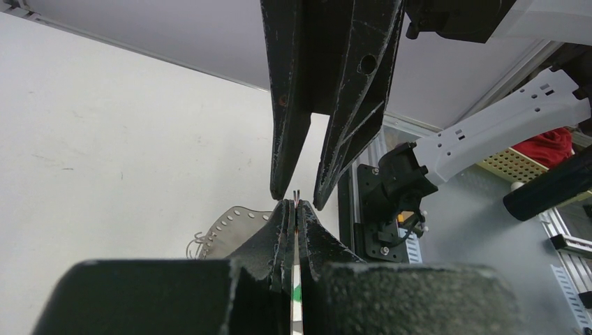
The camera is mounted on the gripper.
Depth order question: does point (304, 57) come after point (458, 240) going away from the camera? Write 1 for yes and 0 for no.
0
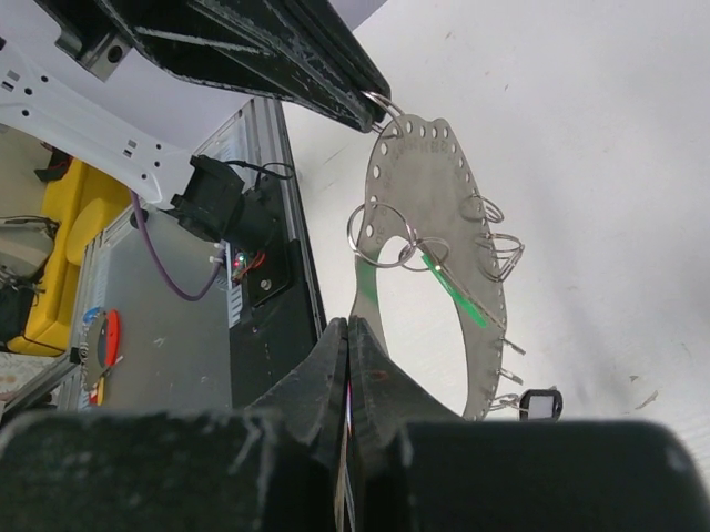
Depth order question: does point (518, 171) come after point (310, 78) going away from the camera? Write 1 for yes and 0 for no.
1
